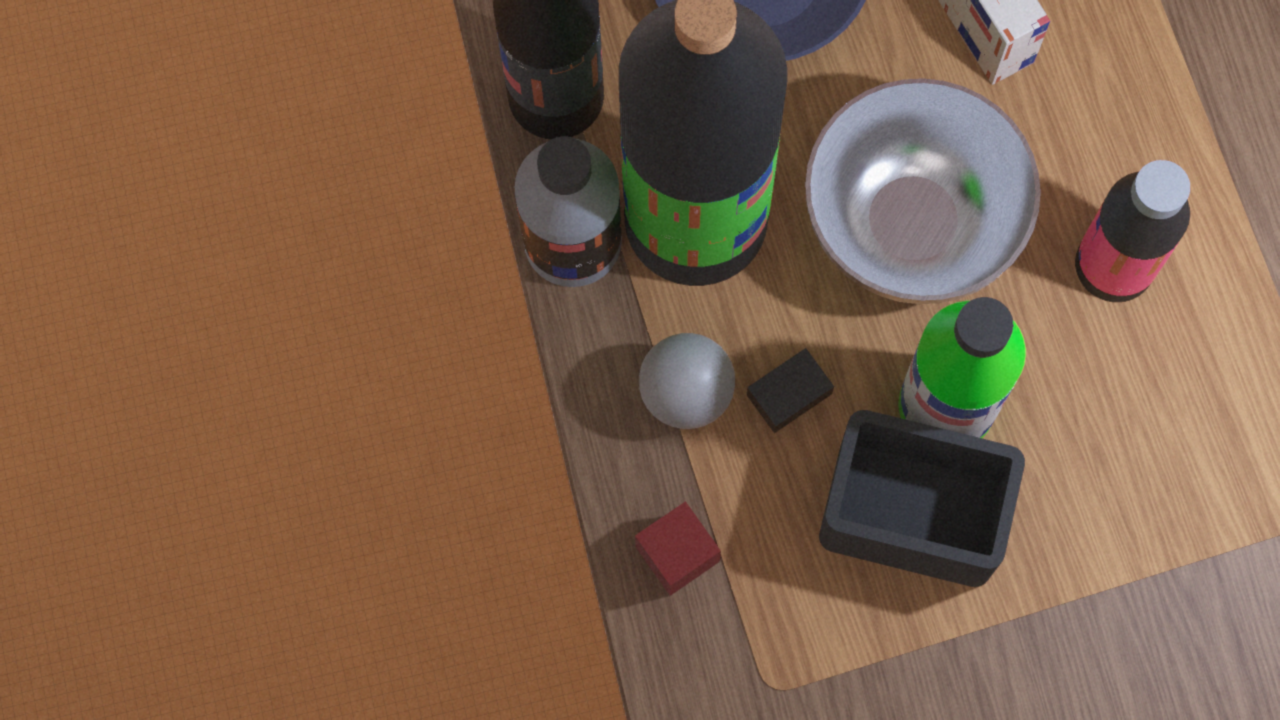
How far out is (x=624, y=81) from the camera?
48.63 inches

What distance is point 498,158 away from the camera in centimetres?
147.8

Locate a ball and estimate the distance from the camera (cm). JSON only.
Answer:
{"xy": [687, 380], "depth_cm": 138.1}

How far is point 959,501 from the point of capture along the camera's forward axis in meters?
1.415

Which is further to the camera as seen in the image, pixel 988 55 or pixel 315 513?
pixel 315 513

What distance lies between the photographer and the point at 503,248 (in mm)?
2374

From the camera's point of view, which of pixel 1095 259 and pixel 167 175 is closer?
pixel 1095 259

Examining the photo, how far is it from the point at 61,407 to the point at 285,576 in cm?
28.1

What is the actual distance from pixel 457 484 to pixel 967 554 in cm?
103.1

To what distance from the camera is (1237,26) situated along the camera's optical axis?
1.498m

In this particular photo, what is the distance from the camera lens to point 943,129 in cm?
145.6

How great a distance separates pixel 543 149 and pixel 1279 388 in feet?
1.539

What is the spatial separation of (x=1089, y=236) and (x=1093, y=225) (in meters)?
0.013

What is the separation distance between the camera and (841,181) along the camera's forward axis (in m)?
1.455

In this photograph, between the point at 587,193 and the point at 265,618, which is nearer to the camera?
the point at 587,193

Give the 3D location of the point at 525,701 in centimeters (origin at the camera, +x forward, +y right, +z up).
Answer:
(225.6, -10.8, -32.2)

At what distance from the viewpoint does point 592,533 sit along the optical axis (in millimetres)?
1416

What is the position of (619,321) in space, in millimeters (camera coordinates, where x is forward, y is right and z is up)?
(1450, -12, 23)
